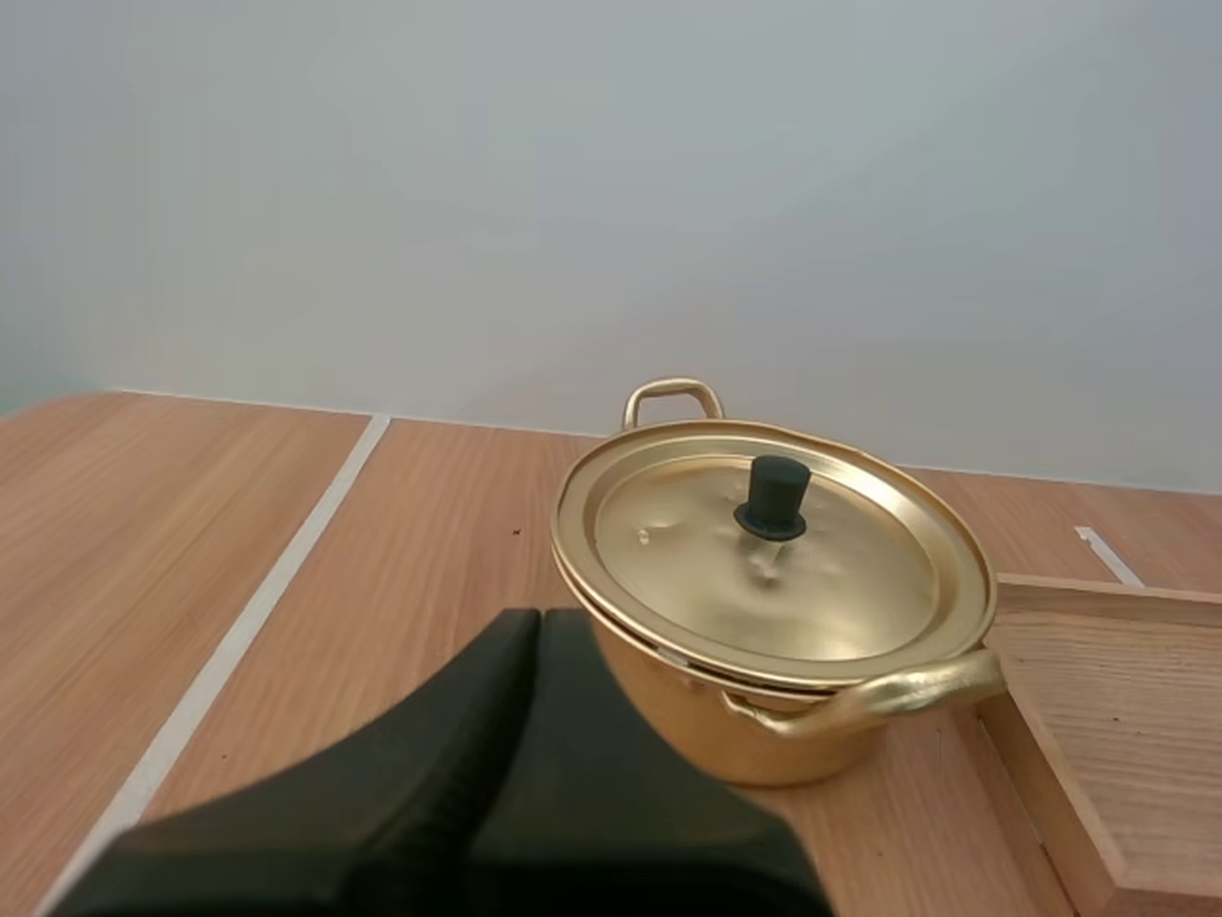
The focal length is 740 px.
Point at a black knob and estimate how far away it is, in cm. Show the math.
Pixel: (770, 514)
Endpoints: (768, 539), (777, 456)
Span in pixels = √((777 - 768)² + (539 - 456)²) = 83 px
Real span ≈ 3.2 cm
Depth = focal length · real span / span in pixels = 740 · 3.2 / 83 = 28.5 cm
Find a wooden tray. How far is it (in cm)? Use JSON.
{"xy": [1104, 730], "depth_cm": 30.1}
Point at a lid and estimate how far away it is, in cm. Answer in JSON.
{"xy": [766, 554], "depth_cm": 27.0}
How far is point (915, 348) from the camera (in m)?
0.465
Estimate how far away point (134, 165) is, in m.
0.421
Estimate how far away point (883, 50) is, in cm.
38.3
